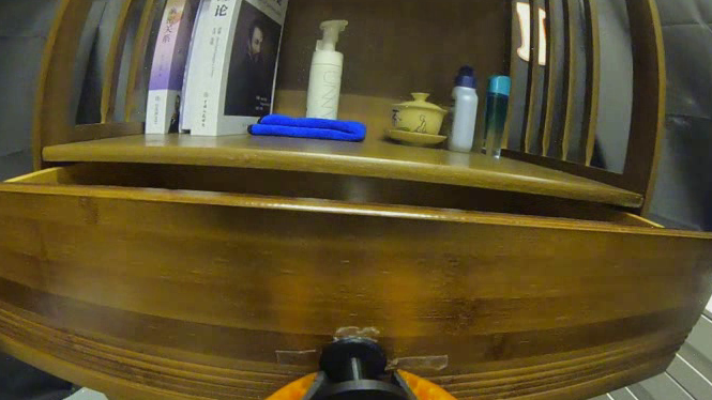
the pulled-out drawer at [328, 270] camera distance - 12.3 cm
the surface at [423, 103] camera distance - 45.7 cm
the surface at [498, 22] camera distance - 52.4 cm
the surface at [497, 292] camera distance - 13.0 cm
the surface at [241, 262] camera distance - 12.1 cm
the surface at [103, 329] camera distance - 12.3 cm
